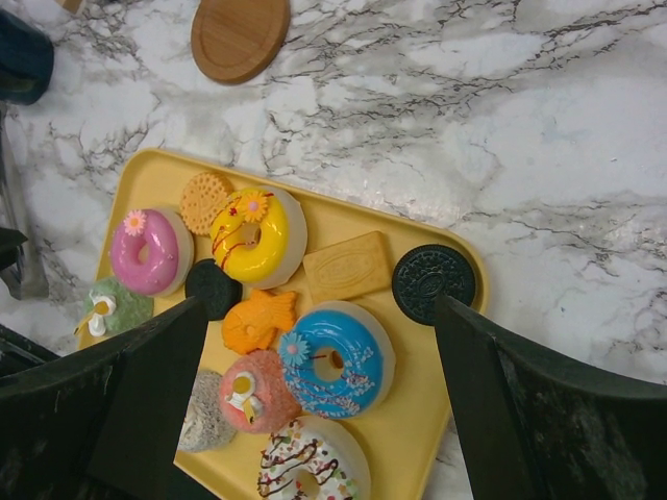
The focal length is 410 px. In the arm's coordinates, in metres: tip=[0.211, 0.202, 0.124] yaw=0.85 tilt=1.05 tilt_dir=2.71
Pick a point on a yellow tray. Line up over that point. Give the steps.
Yellow tray: pixel (399, 434)
Spot straight below the gripper: (398, 302)
Offset right in the picture ≈ -0.007 m
Offset up in the picture ≈ -0.079 m
Picture right, in the arm's axes = (cos(yaw), sin(yaw)) = (cos(0.85), sin(0.85)) = (0.660, 0.751)
Picture up, in the arm's axes = (-sin(yaw), cos(yaw)) = (-0.751, 0.660)
Move = offset right × picture right + offset up × picture up = -0.007 × (0.660, 0.751) + (-0.079) × (-0.751, 0.660) = (0.055, -0.057) m
Goal = tip + move = (0.211, 0.202) + (0.055, -0.057) = (0.266, 0.145) m
Distance to move = √(0.055² + (-0.057)²) = 0.079 m
Lined up before moving (within 0.02 m)? 0.079 ≥ 0.02, so no
